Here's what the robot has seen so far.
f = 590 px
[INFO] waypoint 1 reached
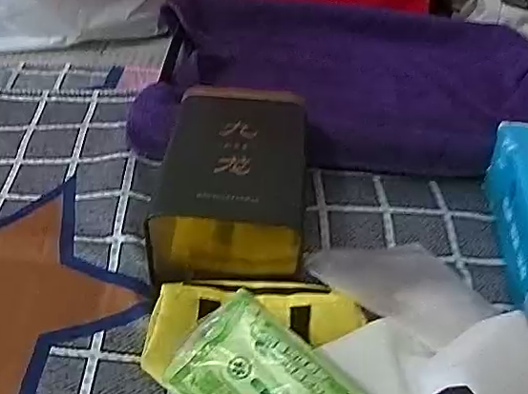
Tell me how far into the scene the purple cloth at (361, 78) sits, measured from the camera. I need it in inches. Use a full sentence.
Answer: In this image, the depth of the purple cloth at (361, 78) is roughly 18.9 inches.
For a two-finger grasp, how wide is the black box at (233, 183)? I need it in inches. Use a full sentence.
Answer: A grasp on the black box at (233, 183) requires a jaw opening of about 3.1 inches.
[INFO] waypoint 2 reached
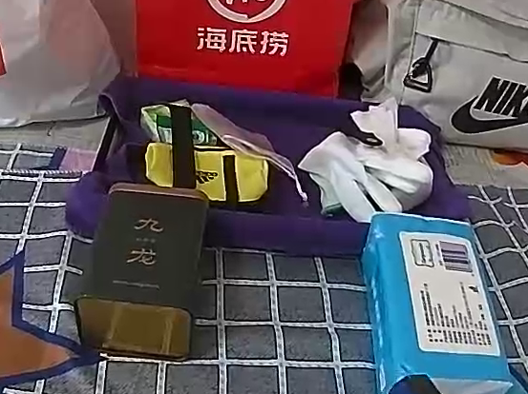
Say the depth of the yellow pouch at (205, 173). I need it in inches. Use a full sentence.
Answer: Along the camera's viewing axis, the yellow pouch at (205, 173) is 20.6 inches out.
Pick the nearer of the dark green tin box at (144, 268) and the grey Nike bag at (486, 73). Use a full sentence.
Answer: In the comparison between the dark green tin box at (144, 268) and the grey Nike bag at (486, 73), the closer to the camera is the dark green tin box.
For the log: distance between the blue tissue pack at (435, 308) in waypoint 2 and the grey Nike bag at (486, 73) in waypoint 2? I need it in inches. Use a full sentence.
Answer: Taking depth into account, the blue tissue pack at (435, 308) in waypoint 2 and the grey Nike bag at (486, 73) in waypoint 2 are 13.5 inches apart.
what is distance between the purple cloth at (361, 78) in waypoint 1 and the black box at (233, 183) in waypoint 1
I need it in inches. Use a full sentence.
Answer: The segment joining the purple cloth at (361, 78) in waypoint 1 and the black box at (233, 183) in waypoint 1 has a length of 9.7 inches.
